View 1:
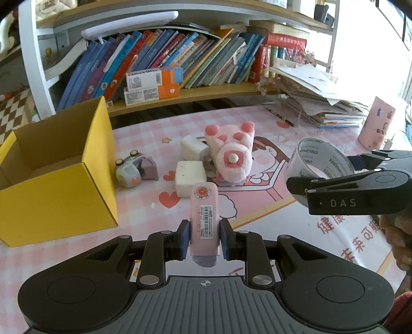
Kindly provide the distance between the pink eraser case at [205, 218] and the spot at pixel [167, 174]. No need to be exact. Estimated: 8 inches.
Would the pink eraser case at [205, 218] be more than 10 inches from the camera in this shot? no
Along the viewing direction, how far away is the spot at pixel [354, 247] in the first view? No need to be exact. 9 inches.
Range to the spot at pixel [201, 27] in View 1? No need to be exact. That's 17 inches.
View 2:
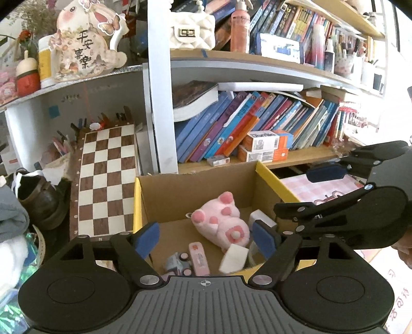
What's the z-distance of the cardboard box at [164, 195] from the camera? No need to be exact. Somewhere near 14 inches.
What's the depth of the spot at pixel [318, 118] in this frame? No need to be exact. 23 inches from the camera.
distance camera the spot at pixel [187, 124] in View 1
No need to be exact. The spot at pixel [187, 124] in View 1 sits about 18 inches away.
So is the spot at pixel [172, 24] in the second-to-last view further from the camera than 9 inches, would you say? yes
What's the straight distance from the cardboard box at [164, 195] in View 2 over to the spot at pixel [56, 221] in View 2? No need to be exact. Around 9 inches.
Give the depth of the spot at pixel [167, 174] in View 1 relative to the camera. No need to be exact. 13 inches from the camera.
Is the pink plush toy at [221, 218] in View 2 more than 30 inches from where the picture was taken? no
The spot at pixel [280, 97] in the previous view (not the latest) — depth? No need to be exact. Looks like 23 inches.
